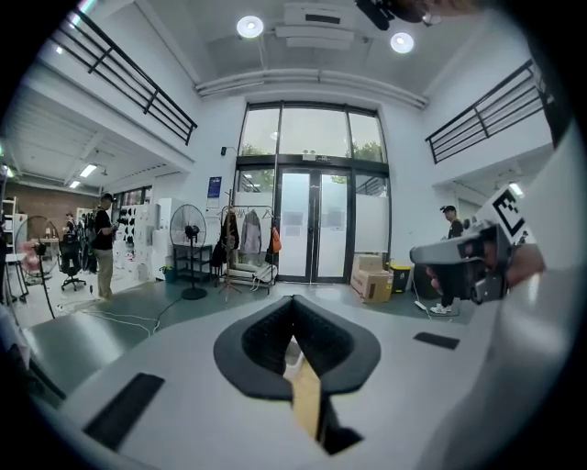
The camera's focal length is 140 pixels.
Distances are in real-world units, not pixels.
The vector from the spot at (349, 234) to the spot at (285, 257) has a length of 1.42 m.
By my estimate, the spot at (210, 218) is 2.54 m from the camera.
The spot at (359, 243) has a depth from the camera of 2.78 m.
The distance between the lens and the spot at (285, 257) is 2.79 m.
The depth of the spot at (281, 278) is 2.78 m.
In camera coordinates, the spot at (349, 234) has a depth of 2.76 m.
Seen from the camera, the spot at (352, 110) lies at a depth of 2.83 m.
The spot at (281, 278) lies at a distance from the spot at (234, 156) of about 2.81 m.
